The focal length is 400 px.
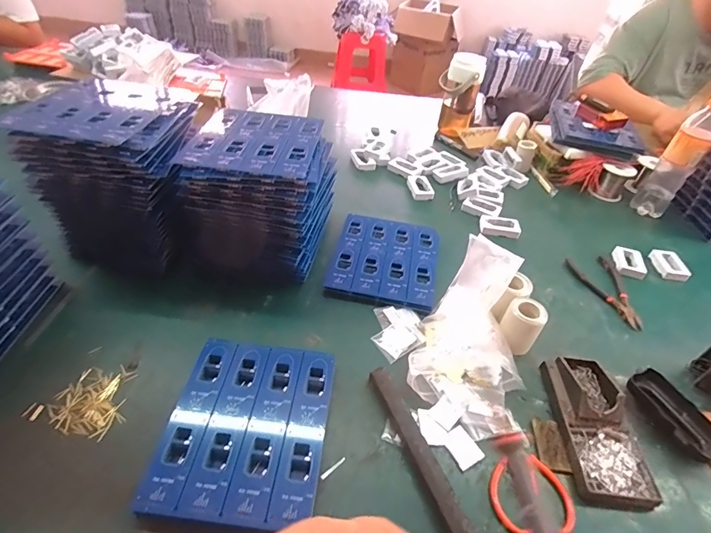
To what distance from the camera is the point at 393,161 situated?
894 millimetres

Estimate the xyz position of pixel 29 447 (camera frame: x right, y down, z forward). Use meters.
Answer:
(-0.342, 0.189, 0.425)

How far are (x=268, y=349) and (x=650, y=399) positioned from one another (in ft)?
1.552

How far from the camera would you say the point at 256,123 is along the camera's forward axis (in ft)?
1.943

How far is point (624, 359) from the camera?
54.8 cm

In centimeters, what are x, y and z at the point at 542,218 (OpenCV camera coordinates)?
(37.4, -9.8, 80.9)

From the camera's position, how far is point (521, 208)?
2.711 ft

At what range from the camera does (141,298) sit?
58.9 centimetres

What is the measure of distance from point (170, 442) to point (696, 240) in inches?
38.19

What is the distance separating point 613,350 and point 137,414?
610 millimetres

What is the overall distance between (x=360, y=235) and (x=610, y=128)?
0.607m

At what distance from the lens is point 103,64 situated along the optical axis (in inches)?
40.13

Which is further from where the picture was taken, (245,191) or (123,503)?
(245,191)

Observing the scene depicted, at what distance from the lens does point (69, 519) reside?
37.5 centimetres

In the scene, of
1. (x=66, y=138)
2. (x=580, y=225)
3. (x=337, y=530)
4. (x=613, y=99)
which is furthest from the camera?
(x=613, y=99)

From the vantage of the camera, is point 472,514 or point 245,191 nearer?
point 472,514

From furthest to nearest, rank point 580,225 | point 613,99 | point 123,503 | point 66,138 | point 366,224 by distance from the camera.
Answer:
point 613,99 > point 580,225 > point 366,224 > point 66,138 > point 123,503

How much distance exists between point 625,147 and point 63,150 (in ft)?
3.186

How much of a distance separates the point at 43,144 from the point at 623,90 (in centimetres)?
134.1

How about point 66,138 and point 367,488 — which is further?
point 66,138

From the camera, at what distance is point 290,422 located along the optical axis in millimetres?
440

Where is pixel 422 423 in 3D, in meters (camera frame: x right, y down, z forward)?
(0.076, 0.178, 0.464)

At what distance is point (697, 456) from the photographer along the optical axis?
1.515 feet
